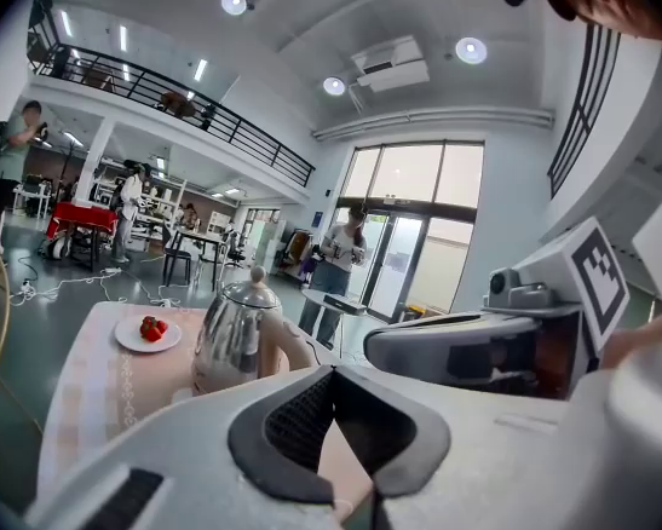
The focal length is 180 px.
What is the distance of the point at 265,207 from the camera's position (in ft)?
19.33

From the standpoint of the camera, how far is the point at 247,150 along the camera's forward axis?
13.228ft

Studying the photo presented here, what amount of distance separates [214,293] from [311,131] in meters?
5.38

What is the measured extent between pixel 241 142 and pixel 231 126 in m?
0.49

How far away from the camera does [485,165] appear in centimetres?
278.6

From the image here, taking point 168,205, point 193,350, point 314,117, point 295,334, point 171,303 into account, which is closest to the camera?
point 295,334

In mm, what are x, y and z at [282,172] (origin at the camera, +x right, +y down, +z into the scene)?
(-1365, -2637, 4842)

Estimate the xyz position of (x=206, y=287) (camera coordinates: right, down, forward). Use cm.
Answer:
(-187.4, 31.5, 243.0)

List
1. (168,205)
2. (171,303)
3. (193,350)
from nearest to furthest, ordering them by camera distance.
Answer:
(193,350) → (171,303) → (168,205)

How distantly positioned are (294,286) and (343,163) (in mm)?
3616

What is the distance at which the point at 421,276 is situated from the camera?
3.54 metres

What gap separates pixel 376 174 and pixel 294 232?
103.91 inches

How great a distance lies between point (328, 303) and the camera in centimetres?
115.0

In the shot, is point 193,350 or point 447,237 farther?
point 447,237

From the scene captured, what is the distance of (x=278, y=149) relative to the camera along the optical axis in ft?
14.84

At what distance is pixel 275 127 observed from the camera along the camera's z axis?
424.8cm

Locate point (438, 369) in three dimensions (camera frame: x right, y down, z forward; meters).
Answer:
(0.065, 0.062, 0.090)

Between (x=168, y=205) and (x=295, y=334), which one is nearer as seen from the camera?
(x=295, y=334)

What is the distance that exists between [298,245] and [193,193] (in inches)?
166.08

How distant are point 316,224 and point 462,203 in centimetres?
359.7

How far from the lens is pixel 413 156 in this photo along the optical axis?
12.934 ft

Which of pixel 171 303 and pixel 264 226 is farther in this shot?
pixel 264 226

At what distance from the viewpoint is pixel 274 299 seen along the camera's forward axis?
26.9 cm
